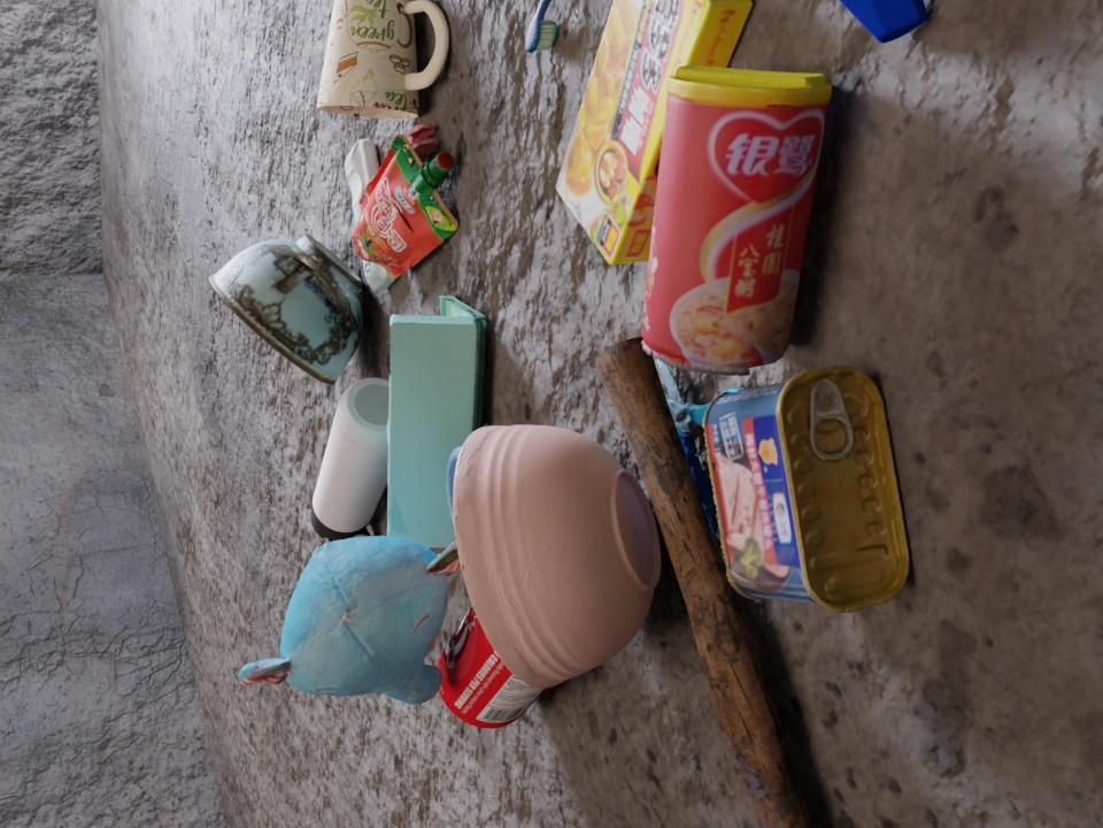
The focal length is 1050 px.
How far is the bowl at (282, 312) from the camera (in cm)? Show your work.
Opposite edges: (230, 258), (351, 359)
Physical size ≈ 15.2 cm
Size in the image = √((351 − 230)² + (359 − 258)²) = 158 px
Depth = focal length × physical size / size in the image = 1050 × 15.2 / 158 = 101.0 cm
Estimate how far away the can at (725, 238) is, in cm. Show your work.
Opposite edges: (752, 69), (713, 373)
Physical size ≈ 13.5 cm
Size in the image = √((752 − 713)² + (373 − 69)²) = 306 px
Depth = focal length × physical size / size in the image = 1050 × 13.5 / 306 = 46.3 cm
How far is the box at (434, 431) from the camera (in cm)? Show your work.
Opposite edges: (442, 296), (435, 550)
Physical size ≈ 20.1 cm
Size in the image = √((442 − 435)² + (550 − 296)²) = 254 px
Depth = focal length × physical size / size in the image = 1050 × 20.1 / 254 = 83.1 cm
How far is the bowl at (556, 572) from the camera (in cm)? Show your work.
Opposite edges: (546, 425), (546, 688)
Physical size ≈ 14.7 cm
Size in the image = 688 − 425 = 263 px
Depth = focal length × physical size / size in the image = 1050 × 14.7 / 263 = 58.7 cm
